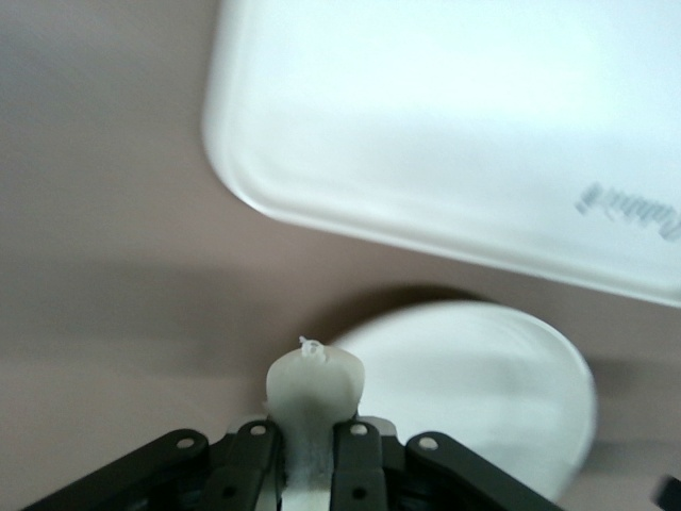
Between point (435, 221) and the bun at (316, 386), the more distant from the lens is point (435, 221).
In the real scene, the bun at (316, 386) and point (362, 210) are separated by 3.9 inches, point to point.
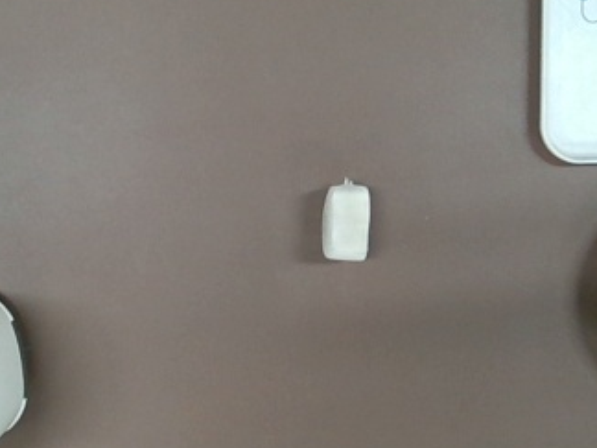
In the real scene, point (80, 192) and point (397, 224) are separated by 11.0 inches, point to point.
